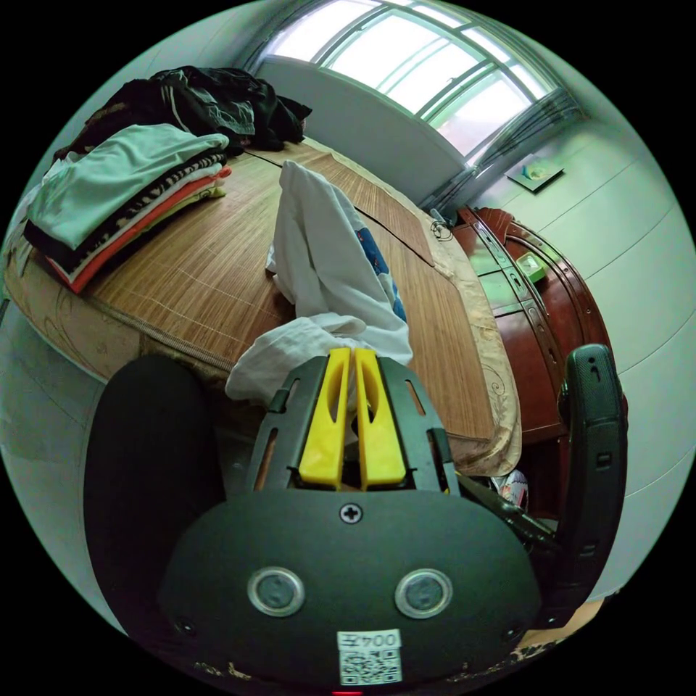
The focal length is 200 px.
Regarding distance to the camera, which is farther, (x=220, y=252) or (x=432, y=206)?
(x=432, y=206)

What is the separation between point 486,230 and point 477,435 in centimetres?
262.1

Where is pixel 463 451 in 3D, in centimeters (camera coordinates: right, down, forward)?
(50.0, 44.0, 78.1)

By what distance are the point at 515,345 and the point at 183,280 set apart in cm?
191.3

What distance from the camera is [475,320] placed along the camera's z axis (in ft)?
4.615

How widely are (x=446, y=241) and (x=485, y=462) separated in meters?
2.300

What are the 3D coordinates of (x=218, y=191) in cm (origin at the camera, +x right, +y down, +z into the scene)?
(-50.6, -60.9, 51.6)

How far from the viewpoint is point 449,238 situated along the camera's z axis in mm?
2132

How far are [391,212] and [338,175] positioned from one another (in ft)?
1.817

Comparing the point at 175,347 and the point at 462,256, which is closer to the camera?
the point at 175,347

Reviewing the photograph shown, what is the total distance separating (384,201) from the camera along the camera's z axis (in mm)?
1531

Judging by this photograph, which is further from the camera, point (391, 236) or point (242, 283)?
point (391, 236)

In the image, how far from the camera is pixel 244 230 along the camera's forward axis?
1.817 ft

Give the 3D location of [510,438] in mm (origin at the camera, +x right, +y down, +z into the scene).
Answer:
(949, 511, 943)

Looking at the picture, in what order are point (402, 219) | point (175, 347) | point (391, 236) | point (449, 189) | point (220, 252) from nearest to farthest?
1. point (175, 347)
2. point (220, 252)
3. point (391, 236)
4. point (402, 219)
5. point (449, 189)

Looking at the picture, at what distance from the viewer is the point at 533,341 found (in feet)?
3.960

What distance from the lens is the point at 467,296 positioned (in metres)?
1.543

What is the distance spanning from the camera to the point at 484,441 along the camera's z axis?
83.0 centimetres

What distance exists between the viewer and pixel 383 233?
1.122 metres

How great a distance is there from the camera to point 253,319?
1.520 ft

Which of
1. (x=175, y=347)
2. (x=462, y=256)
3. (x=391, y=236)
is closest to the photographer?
(x=175, y=347)

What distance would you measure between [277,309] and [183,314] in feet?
0.784

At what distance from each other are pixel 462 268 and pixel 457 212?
176.1 centimetres
